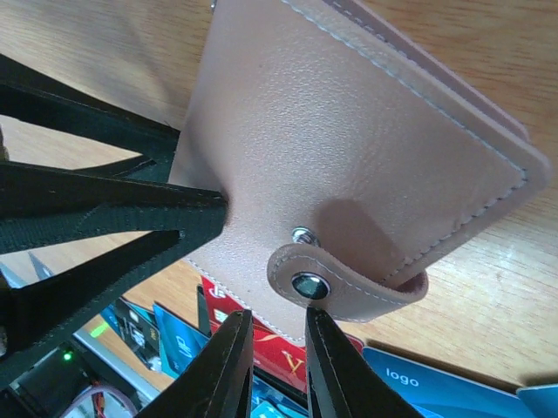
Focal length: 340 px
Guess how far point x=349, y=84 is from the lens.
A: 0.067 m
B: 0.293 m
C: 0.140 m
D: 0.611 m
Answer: A
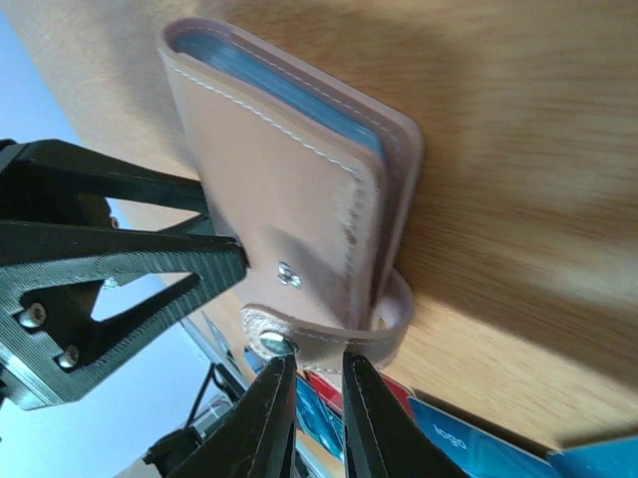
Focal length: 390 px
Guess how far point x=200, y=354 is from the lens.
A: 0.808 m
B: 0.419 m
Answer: A
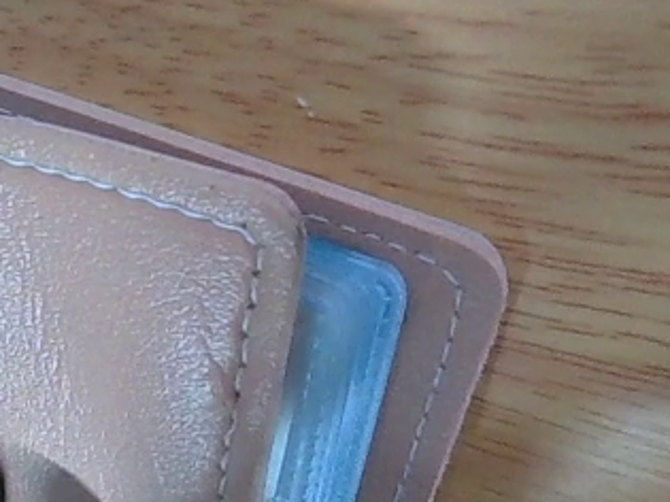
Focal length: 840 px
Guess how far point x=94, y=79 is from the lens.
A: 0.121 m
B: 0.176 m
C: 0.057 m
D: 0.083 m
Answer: D
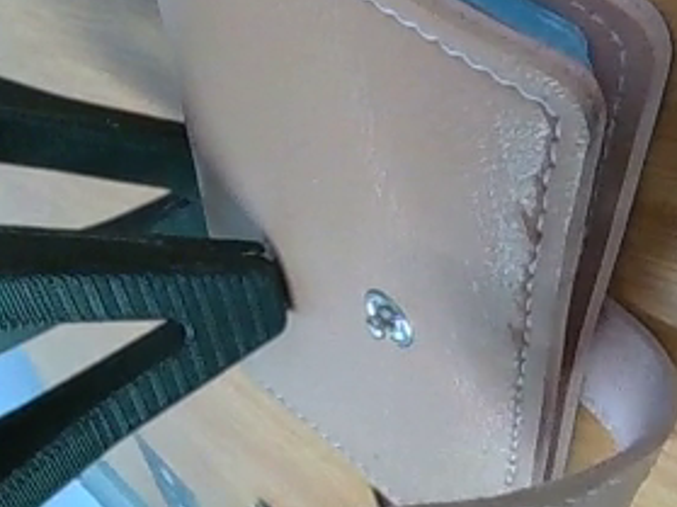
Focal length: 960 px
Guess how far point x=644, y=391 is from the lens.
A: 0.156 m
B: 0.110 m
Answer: B
